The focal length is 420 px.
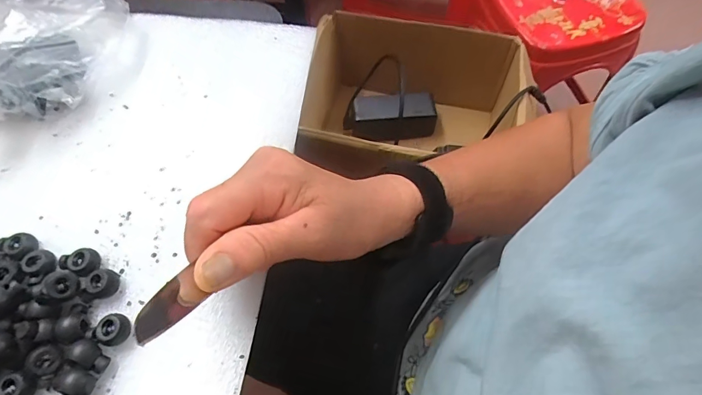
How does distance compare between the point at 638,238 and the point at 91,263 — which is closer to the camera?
the point at 638,238

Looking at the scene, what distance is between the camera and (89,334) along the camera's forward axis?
0.241 meters

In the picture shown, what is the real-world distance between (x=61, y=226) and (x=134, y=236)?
0.171ft

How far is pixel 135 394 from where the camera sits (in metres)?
0.234

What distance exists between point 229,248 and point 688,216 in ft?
0.697

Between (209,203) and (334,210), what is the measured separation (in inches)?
2.51

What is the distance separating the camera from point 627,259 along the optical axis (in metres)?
0.207

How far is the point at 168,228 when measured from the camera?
27.4 centimetres

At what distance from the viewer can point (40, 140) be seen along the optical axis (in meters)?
0.310

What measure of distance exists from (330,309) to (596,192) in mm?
284

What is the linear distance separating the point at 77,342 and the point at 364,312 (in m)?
0.263

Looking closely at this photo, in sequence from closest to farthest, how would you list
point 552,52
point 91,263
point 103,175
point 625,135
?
1. point 625,135
2. point 91,263
3. point 103,175
4. point 552,52

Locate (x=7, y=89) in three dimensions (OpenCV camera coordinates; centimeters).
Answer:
(-23.1, -7.3, 28.5)

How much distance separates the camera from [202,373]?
0.240 m

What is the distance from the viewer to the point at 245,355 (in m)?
0.252

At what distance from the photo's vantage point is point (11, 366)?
239mm

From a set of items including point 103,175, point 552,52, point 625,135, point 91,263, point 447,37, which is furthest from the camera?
point 552,52

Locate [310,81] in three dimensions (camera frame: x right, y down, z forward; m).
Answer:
(-0.060, -0.174, 0.634)

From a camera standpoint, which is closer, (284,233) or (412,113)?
(284,233)

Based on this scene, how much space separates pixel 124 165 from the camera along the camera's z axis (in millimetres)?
297

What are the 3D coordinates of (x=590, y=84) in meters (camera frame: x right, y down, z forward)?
(0.561, -0.264, 0.990)

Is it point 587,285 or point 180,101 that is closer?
point 587,285
